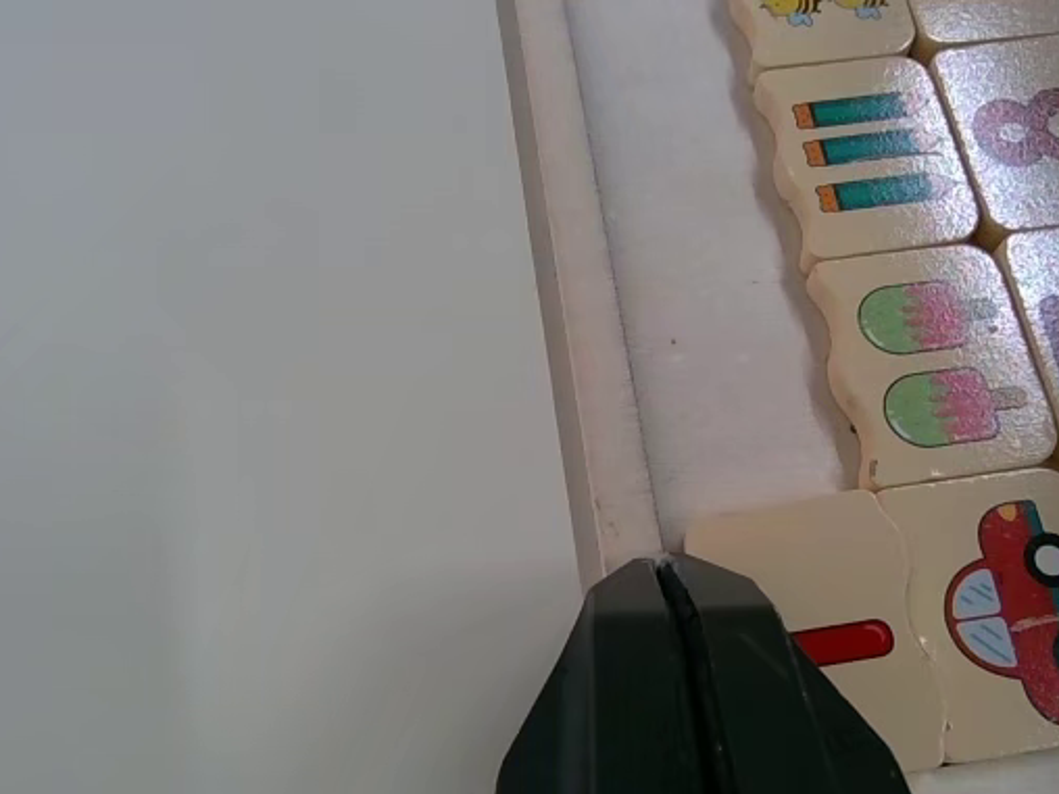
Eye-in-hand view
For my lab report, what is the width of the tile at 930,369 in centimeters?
2.9cm
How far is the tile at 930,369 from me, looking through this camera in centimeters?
11.6cm
